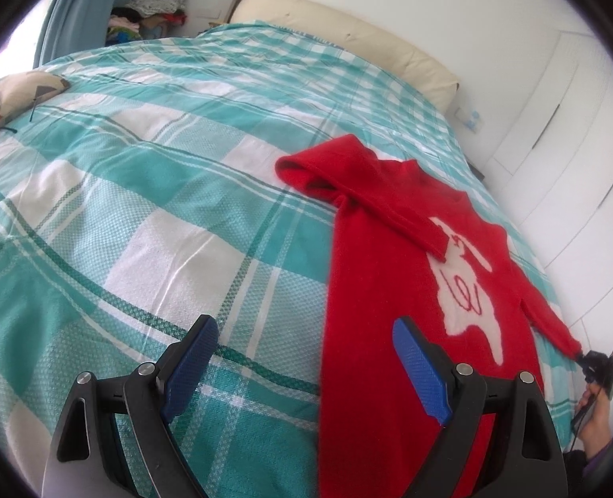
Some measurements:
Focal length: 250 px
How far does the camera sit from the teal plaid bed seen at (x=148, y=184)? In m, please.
0.163 m.

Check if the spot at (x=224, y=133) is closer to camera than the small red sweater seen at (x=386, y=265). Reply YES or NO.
NO.

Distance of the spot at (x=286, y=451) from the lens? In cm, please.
8.7 cm.

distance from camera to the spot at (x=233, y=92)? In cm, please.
35.1 cm.

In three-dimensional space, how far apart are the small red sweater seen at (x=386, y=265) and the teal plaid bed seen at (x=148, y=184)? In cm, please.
21.0 cm.

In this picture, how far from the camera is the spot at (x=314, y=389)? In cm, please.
11.9 cm.

